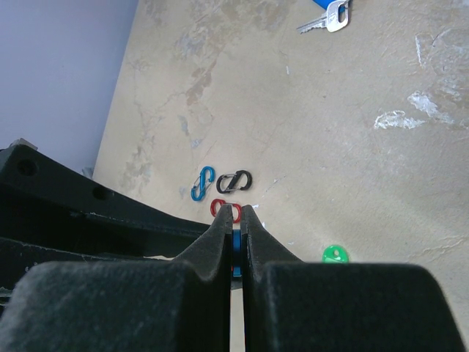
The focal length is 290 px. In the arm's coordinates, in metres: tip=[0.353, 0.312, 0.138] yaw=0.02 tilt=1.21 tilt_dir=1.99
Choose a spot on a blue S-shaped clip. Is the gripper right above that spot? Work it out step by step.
Blue S-shaped clip: pixel (201, 179)
Where the gripper would land: (346, 213)
Gap right in the image: about -0.186 m
Gap up in the image: about 0.048 m
Image right, in the arm's axes = (cos(yaw), sin(yaw)) = (cos(0.02), sin(0.02)) = (1.000, 0.020)
Image up, in the arm's axes = (-sin(yaw), cos(yaw)) = (-0.020, 1.000)
Move = gap right * image right + gap up * image up = -0.186 * (1.000, 0.020) + 0.048 * (-0.020, 1.000) = (-0.187, 0.044) m
New position = tip + move = (0.353, 0.312) + (-0.187, 0.044) = (0.166, 0.356) m
Length of the move = sqrt((-0.187)^2 + 0.044^2) = 0.192 m
Lined up (within 0.02 m)? 0.192 >= 0.02, so no
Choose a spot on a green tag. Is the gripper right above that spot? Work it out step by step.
Green tag: pixel (334, 253)
Where the gripper would land: (346, 213)
Gap right in the image: about -0.013 m
Gap up in the image: about -0.033 m
Image right, in the arm's axes = (cos(yaw), sin(yaw)) = (cos(0.02), sin(0.02)) = (1.000, 0.020)
Image up, in the arm's axes = (-sin(yaw), cos(yaw)) = (-0.020, 1.000)
Move = gap right * image right + gap up * image up = -0.013 * (1.000, 0.020) + (-0.033) * (-0.020, 1.000) = (-0.012, -0.033) m
New position = tip + move = (0.353, 0.312) + (-0.012, -0.033) = (0.341, 0.279) m
Length of the move = sqrt((-0.012)^2 + (-0.033)^2) = 0.035 m
Lined up (within 0.02 m)? 0.035 >= 0.02, so no
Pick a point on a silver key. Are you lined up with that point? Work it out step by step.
Silver key: pixel (327, 21)
Where the gripper would land: (346, 213)
Gap right in the image: about -0.001 m
Gap up in the image: about 0.167 m
Image right, in the arm's axes = (cos(yaw), sin(yaw)) = (cos(0.02), sin(0.02)) = (1.000, 0.020)
Image up, in the arm's axes = (-sin(yaw), cos(yaw)) = (-0.020, 1.000)
Move = gap right * image right + gap up * image up = -0.001 * (1.000, 0.020) + 0.167 * (-0.020, 1.000) = (-0.004, 0.167) m
New position = tip + move = (0.353, 0.312) + (-0.004, 0.167) = (0.349, 0.479) m
Length of the move = sqrt((-0.004)^2 + 0.167^2) = 0.167 m
Lined up (within 0.02 m)? 0.167 >= 0.02, so no
